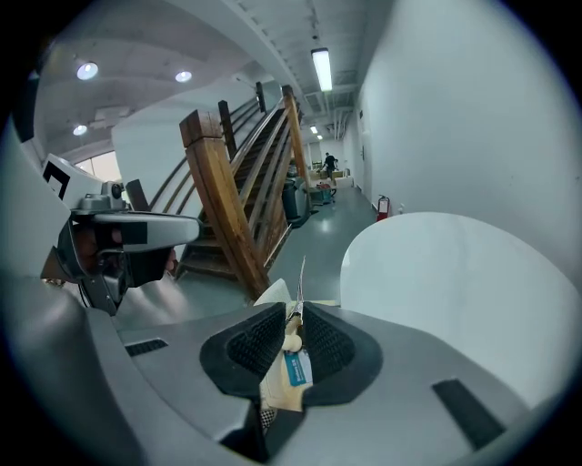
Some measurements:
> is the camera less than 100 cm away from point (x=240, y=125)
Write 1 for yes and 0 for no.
0
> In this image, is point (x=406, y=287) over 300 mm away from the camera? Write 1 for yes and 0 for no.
0
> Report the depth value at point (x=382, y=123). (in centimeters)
Roughly 127.1 cm.
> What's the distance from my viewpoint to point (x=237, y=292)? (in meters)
Roughly 1.188 m.
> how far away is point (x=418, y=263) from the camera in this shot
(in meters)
Roughly 0.184 m.
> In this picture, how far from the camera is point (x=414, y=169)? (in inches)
Roughly 33.6 in.
